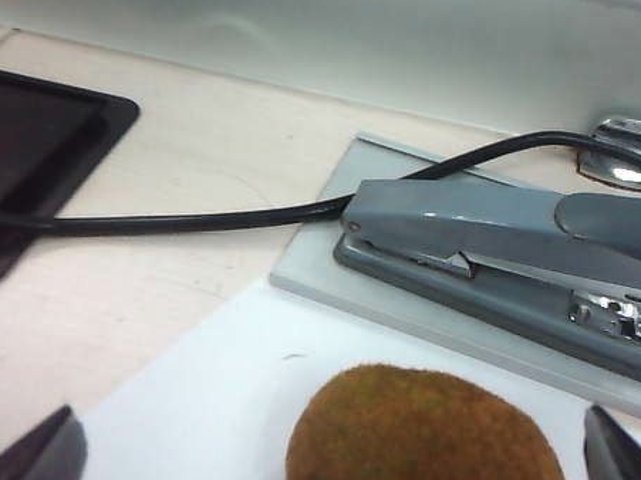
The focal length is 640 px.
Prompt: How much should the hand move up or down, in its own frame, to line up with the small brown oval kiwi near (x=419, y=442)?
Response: down: 1.9 inches

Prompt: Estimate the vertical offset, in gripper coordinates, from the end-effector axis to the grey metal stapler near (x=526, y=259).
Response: down: 2.2 inches

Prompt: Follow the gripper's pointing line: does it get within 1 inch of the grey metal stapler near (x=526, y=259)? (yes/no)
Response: no

